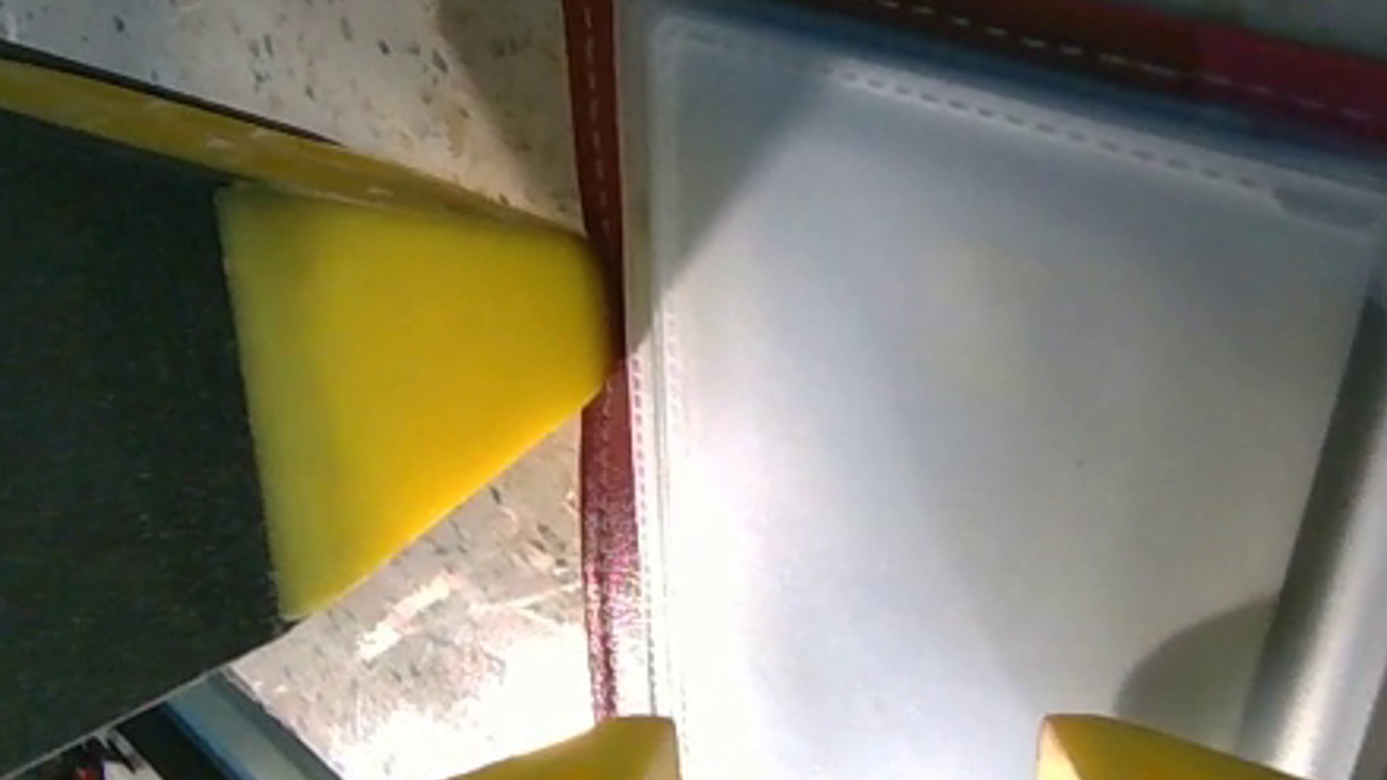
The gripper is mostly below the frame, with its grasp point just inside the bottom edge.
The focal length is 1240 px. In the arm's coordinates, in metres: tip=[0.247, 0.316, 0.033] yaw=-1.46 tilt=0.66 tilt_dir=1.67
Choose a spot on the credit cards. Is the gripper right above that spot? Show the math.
Credit cards: at (993, 465)
Where the gripper would land: (958, 676)
Gap right in the image ≈ 0.002 m
Gap up in the image ≈ 0.022 m
Image right, in the arm's axes = (cos(yaw), sin(yaw)) = (cos(-1.46), sin(-1.46)) = (0.111, -0.994)
Image up, in the arm's axes = (-sin(yaw), cos(yaw)) = (0.994, 0.111)
Move = gap right · image right + gap up · image up = 0.002 · (0.111, -0.994) + 0.022 · (0.994, 0.111) = (0.022, 0.000) m
Target = tip + move = (0.247, 0.316) + (0.022, 0.000) = (0.269, 0.316) m
Distance to move = √(0.022² + 0.000²) = 0.022 m
Lined up (within 0.02 m)? 0.022 ≥ 0.02, so no
